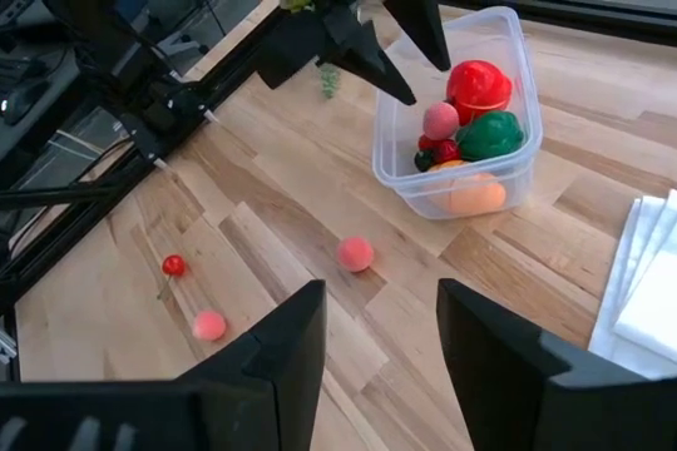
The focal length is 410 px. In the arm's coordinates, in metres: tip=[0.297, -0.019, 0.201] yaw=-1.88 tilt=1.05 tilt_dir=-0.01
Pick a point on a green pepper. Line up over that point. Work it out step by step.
Green pepper: pixel (493, 137)
Spot straight below the gripper: (516, 426)
Gap right in the picture ≈ 0.034 m (measured in the arm's xy plane; from this camera angle, the point appears left of the landing spot)
Gap up in the picture ≈ 0.205 m
Picture right, in the arm's axes = (cos(yaw), sin(yaw)) = (cos(-1.88), sin(-1.88)) = (-0.304, -0.953)
Picture up, in the arm's axes = (-sin(yaw), cos(yaw)) = (0.953, -0.304)
Move = gap right × picture right + gap up × picture up = 0.034 × (-0.304, -0.953) + 0.205 × (0.953, -0.304) = (0.185, -0.095) m
Target = tip + move = (0.297, -0.019) + (0.185, -0.095) = (0.482, -0.114) m
Length of the move = √(0.185² + (-0.095)²) = 0.208 m
Already lined up (within 0.02 m)? 0.208 ≥ 0.02, so no
